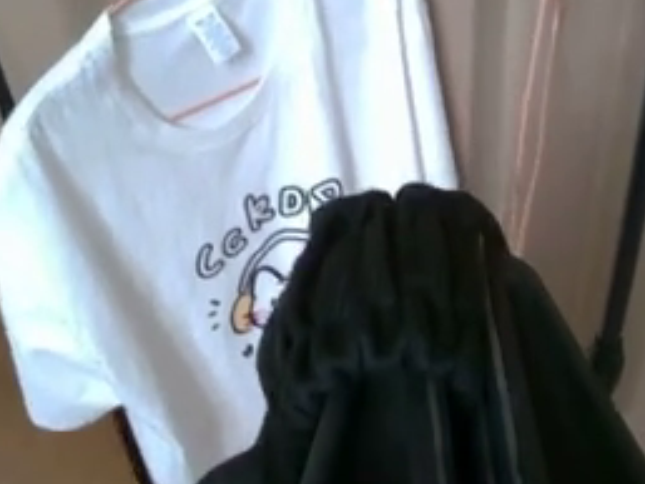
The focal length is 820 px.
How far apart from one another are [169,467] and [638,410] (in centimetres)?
60.5

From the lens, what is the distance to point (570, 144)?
0.899m

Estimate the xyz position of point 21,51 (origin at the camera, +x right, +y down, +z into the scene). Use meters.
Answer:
(-0.463, -0.294, 1.343)

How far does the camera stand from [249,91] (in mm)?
769

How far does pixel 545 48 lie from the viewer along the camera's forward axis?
83.3 cm

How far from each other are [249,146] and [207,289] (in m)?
0.163

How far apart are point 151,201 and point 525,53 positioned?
0.405 m

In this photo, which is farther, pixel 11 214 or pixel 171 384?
pixel 171 384

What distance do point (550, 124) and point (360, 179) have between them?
0.719 ft

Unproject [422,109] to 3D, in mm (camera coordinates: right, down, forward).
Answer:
(110, -141, 886)

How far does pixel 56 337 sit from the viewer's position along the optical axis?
0.734 m

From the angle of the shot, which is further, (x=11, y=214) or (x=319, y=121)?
(x=319, y=121)

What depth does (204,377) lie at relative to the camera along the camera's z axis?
0.929 m

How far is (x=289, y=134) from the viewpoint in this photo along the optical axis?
813 mm

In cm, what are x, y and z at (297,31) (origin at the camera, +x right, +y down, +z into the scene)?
(-2.0, -18.8, 75.8)

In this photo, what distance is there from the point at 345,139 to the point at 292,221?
3.96 inches

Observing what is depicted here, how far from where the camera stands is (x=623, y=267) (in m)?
0.623

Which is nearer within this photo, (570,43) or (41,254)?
(41,254)

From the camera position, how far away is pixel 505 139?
91.0cm

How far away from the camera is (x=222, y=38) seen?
72.5cm

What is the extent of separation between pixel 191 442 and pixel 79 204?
1.063 ft
